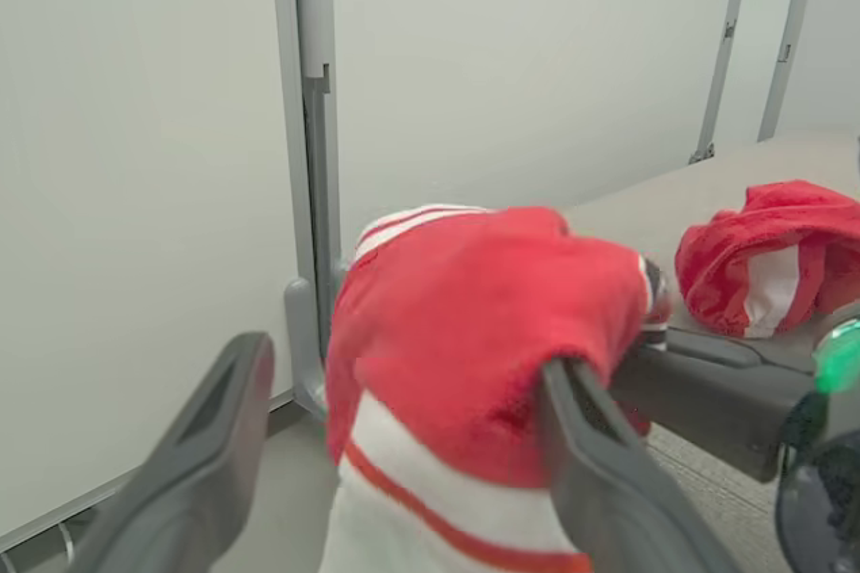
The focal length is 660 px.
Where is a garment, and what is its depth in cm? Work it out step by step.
Position in the image: (784, 259)
Edge pixels: (779, 183), (812, 315)
Size in the image = sqrt((812 - 779)^2 + (315 - 183)^2) = 136 px
Actual size ≈ 9.5 cm
Distance from the camera = focal length * actual size / size in the image = 660 * 9.5 / 136 = 46.1 cm
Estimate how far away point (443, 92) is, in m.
0.915
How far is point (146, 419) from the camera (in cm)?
76.2
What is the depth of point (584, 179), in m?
1.249
